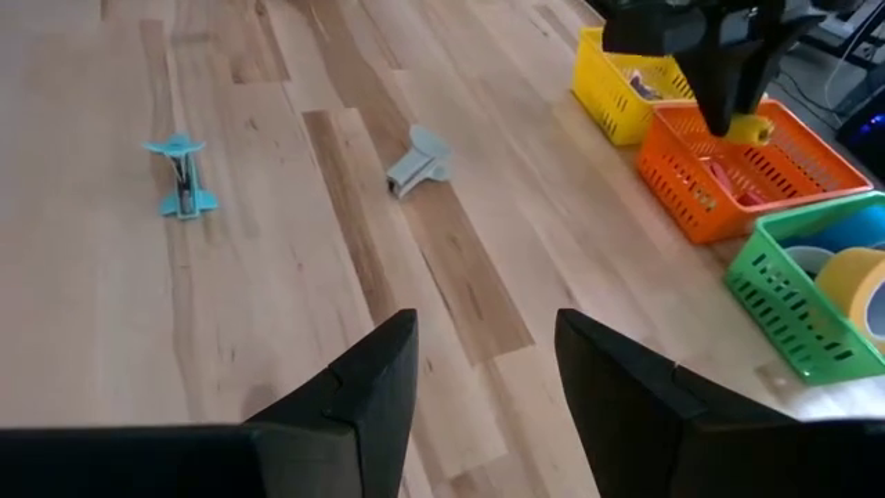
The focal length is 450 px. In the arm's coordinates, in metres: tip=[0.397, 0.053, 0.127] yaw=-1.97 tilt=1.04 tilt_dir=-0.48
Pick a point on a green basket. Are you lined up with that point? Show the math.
Green basket: at (809, 331)
Going straight down, the gripper lands at: (433, 464)
Offset right in the image ≈ 0.232 m
Offset up in the image ≈ 0.080 m
Image right, in the arm's axes = (cos(yaw), sin(yaw)) = (cos(-1.97), sin(-1.97)) = (-0.389, -0.921)
Image up, in the arm's axes = (-sin(yaw), cos(yaw)) = (0.921, -0.389)
Move = offset right × image right + offset up × image up = 0.232 × (-0.389, -0.921) + 0.080 × (0.921, -0.389) = (-0.017, -0.245) m
Target = tip + move = (0.397, 0.053) + (-0.017, -0.245) = (0.380, -0.192) m
Distance to move = √((-0.017)² + (-0.245)²) = 0.246 m
Lined up (within 0.02 m)? 0.246 ≥ 0.02, so no
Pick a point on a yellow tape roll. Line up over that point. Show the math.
Yellow tape roll: at (849, 281)
Going straight down, the gripper lands at: (433, 464)
Offset right in the image ≈ 0.234 m
Offset up in the image ≈ 0.093 m
Image right, in the arm's axes = (cos(yaw), sin(yaw)) = (cos(-1.97), sin(-1.97)) = (-0.389, -0.921)
Image up, in the arm's axes = (-sin(yaw), cos(yaw)) = (0.921, -0.389)
Move = offset right × image right + offset up × image up = 0.234 × (-0.389, -0.921) + 0.093 × (0.921, -0.389) = (-0.005, -0.252) m
Target = tip + move = (0.397, 0.053) + (-0.005, -0.252) = (0.392, -0.199) m
Distance to move = √((-0.005)² + (-0.252)²) = 0.252 m
Lined up already (within 0.02 m)? 0.252 ≥ 0.02, so no
